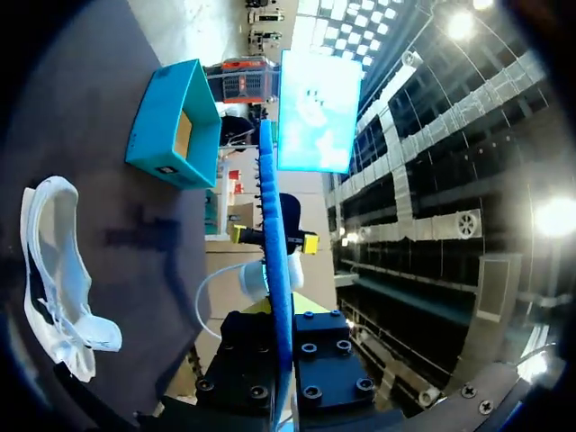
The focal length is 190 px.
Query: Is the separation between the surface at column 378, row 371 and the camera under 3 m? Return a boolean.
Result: false
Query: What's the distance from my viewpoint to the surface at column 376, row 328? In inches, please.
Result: Estimated at 201.3 in.
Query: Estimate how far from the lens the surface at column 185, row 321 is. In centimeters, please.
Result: 59.3 cm from the camera.
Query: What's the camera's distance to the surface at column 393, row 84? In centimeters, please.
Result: About 403.9 cm from the camera.
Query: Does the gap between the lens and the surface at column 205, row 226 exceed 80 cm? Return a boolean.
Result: true
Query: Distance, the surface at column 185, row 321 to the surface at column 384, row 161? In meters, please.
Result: Roughly 6.218 m in a straight line.
